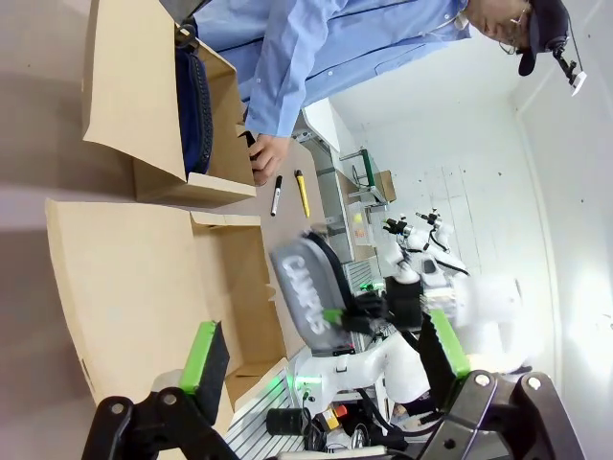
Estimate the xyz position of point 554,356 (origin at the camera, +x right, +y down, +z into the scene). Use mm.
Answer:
(3400, 1658, 3703)

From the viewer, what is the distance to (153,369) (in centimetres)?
25.4

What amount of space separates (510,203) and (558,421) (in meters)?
4.730

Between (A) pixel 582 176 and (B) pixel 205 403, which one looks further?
(A) pixel 582 176

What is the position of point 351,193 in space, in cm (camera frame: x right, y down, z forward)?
(31.0, -29.1, 238.3)

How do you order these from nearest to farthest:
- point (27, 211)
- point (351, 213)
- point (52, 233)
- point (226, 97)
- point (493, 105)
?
point (52, 233) < point (27, 211) < point (226, 97) < point (351, 213) < point (493, 105)

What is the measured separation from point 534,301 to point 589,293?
98.0 centimetres

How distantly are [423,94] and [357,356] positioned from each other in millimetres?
3729

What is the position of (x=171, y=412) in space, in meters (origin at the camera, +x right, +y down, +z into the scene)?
(-0.038, 0.050, 0.085)

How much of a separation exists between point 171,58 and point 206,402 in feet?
1.368

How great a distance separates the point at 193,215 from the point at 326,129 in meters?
1.338

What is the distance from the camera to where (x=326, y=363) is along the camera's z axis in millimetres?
1045

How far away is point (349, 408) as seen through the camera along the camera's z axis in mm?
1152

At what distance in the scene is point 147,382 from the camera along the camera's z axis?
240 mm

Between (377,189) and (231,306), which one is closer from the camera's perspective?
(231,306)

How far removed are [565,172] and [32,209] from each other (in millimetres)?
4397

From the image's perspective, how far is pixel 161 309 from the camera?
0.938ft

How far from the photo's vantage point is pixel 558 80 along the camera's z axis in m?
2.797

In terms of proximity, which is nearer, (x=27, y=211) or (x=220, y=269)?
(x=27, y=211)

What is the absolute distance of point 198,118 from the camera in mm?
415

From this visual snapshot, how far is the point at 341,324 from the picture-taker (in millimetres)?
588

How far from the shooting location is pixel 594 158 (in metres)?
2.571

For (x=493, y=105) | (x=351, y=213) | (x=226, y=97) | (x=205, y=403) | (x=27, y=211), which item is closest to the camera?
(x=205, y=403)
